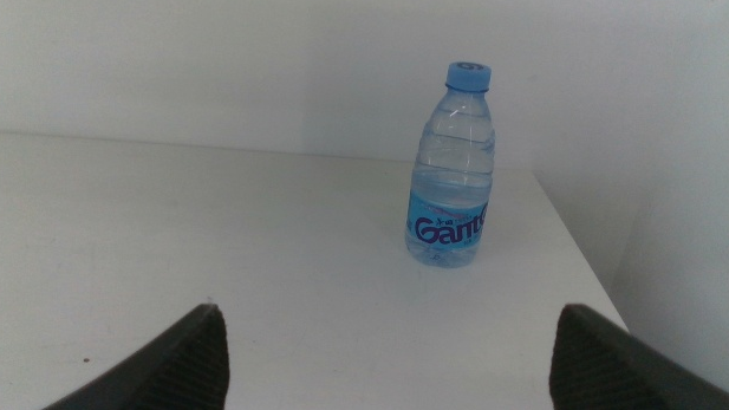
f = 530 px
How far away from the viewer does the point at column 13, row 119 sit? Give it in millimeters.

614 mm from the camera.

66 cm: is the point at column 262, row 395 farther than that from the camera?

no

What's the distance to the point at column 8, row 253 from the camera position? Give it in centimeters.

It's about 41.3 cm away.

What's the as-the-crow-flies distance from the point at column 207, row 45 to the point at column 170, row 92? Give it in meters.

Straight line: 0.071 m.

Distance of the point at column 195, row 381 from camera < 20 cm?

yes

